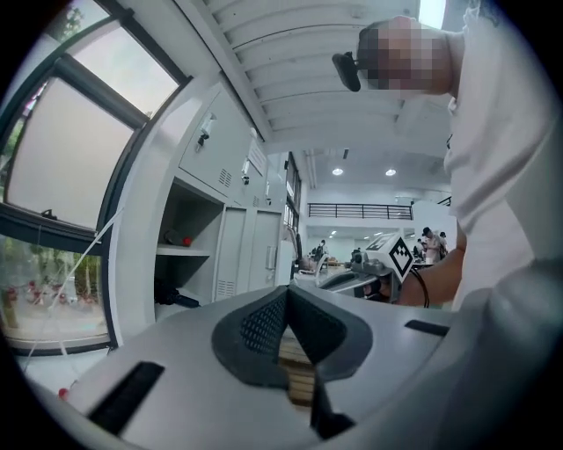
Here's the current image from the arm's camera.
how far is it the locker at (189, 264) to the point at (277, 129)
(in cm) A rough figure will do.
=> 216
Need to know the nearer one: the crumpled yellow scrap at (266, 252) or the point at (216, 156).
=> Not visible
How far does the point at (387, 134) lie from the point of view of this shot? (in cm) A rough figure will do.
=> 139
